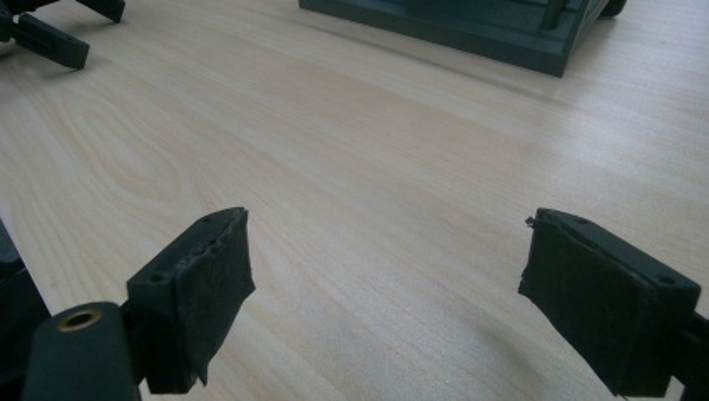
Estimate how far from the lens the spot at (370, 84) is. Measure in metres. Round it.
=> About 0.22 m.
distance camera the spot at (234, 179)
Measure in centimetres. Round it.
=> Somewhere near 18 cm.
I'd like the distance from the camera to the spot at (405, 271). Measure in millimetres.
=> It's 136 mm away.
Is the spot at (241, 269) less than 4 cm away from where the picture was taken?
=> no
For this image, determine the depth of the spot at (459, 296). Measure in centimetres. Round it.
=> Depth: 13 cm.
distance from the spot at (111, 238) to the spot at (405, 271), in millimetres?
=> It comes to 131 mm.
